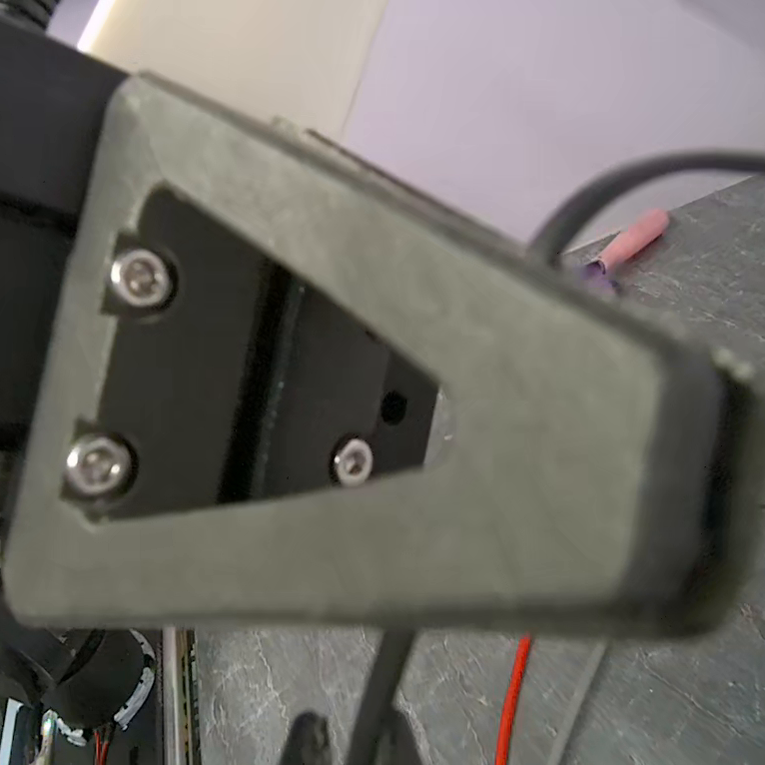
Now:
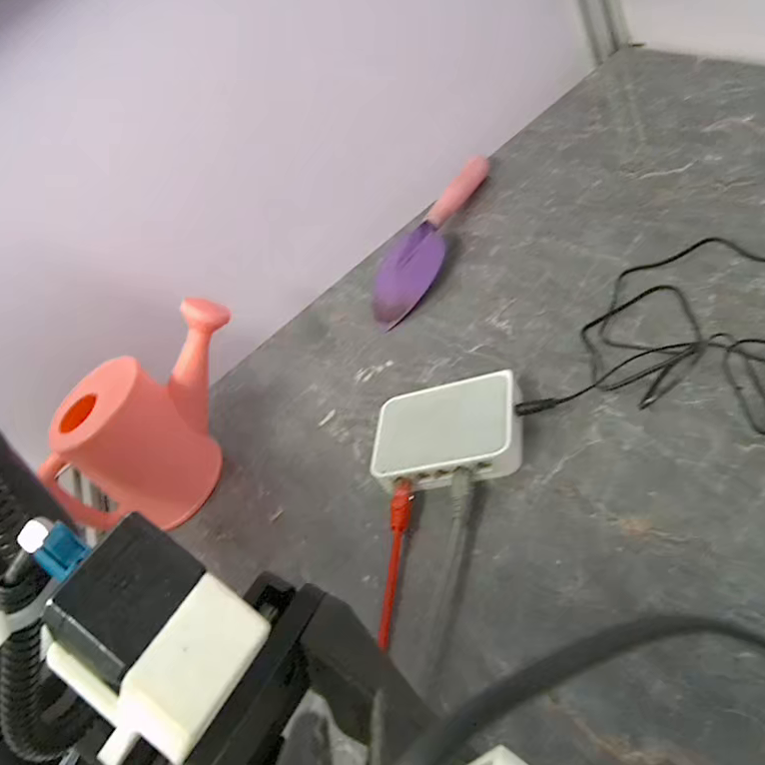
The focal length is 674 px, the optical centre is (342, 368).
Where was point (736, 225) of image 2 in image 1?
out of view
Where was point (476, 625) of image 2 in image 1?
[625, 724]
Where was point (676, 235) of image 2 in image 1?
out of view
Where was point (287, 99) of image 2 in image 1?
[486, 90]
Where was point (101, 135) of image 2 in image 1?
hidden
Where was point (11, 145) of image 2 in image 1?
hidden
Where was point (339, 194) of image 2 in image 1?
[500, 203]
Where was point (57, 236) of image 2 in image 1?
hidden
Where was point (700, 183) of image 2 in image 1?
out of view
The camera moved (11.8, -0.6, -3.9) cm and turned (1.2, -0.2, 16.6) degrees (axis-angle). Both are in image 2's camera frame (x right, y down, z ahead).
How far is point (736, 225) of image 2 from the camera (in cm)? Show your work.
In image 1: out of view, so can't triangulate
Depth ≈ 48.3 cm
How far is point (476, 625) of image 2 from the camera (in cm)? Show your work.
In image 1: (625, 724)
Lens distortion: small, but non-square pixels can throw off triangulation
Depth ≈ 39.0 cm
